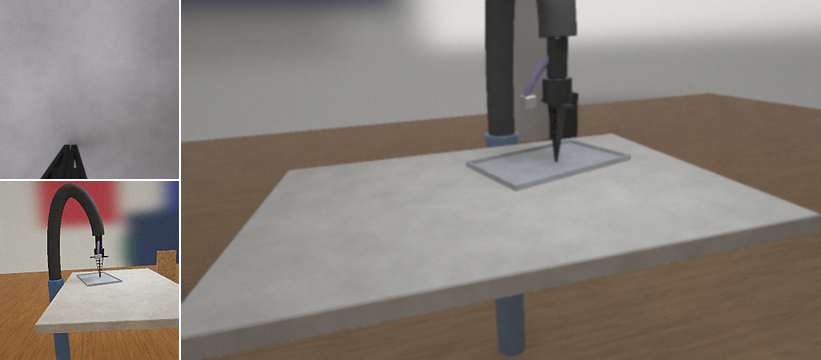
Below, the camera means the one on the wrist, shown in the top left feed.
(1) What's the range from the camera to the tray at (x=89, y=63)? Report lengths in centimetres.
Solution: It's 12 cm away.
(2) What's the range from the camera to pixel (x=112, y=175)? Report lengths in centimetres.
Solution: It's 13 cm away.
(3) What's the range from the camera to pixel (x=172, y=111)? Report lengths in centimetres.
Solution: It's 12 cm away.
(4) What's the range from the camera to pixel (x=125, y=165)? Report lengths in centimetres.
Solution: It's 13 cm away.
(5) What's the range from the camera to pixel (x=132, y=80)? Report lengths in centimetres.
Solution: It's 12 cm away.
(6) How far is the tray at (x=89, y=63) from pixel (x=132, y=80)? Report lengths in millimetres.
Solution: I get 27 mm.
